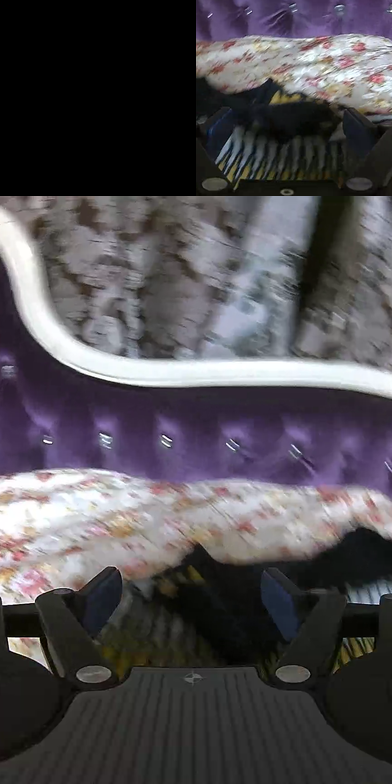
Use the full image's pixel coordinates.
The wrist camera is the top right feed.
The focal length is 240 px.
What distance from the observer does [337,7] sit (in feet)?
1.266

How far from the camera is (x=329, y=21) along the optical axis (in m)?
0.400

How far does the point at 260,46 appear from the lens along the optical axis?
1.303ft

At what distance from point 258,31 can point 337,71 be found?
198 mm

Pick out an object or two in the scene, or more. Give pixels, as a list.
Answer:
- small striped garment [272, 155]

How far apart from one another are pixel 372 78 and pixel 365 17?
0.137m

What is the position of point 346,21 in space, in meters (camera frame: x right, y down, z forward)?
(0.090, -0.126, 0.393)

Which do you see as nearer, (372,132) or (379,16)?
(372,132)

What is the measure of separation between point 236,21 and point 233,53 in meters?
0.102

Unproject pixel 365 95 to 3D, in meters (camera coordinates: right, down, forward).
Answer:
(0.083, -0.002, 0.277)

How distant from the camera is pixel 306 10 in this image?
0.401 m

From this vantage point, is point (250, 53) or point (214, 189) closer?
point (214, 189)

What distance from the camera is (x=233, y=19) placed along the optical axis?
1.496ft

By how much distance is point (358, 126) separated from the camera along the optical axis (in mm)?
113

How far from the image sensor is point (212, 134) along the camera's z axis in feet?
0.349

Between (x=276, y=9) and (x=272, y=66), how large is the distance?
12.8 cm

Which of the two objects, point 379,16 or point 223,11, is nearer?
point 379,16

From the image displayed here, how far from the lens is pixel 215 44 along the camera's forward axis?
446 millimetres
